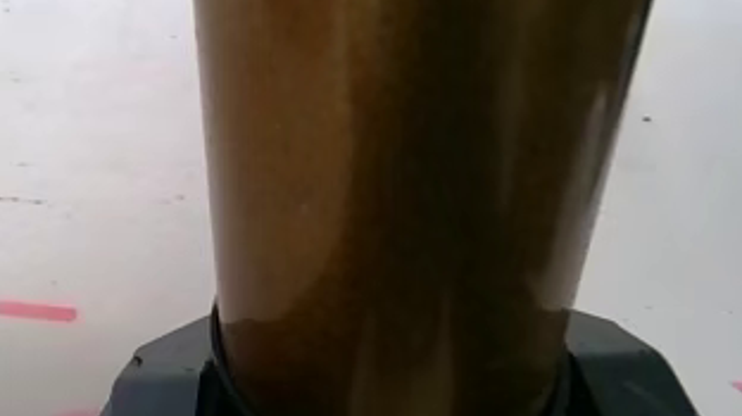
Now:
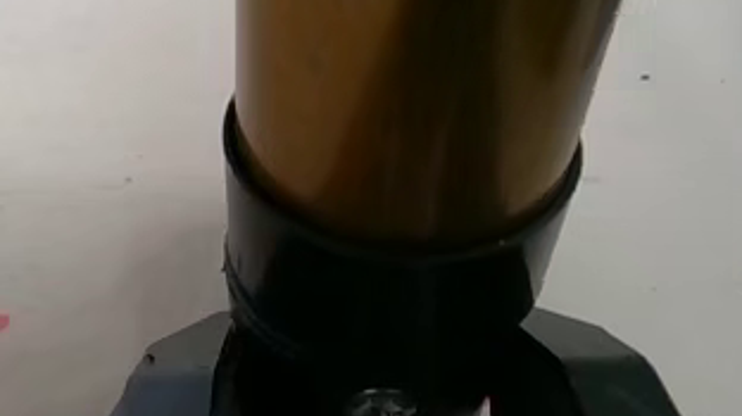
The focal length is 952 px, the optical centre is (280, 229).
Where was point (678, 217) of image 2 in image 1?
[671, 244]
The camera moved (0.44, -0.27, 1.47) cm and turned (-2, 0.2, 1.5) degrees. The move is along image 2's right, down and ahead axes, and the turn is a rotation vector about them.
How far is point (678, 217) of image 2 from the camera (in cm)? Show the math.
In image 1: (671, 244)
Lens distortion: small
With the camera's turn undone = (671, 244) rotated by (2, -0.2, -1.5) degrees = (667, 201)
Disparity in y = 201 - 217 = -16 px
Pixels from centre = 201 - 229 = -28 px
Depth = (focal length * move down - pixels from centre * move ahead) / disparity = (952 * (-0.27) - (-28) * 1.47) / (-16) = (-257.04 - (-41.16)) / (-16) = -215.88 / (-16) = 13.5 cm
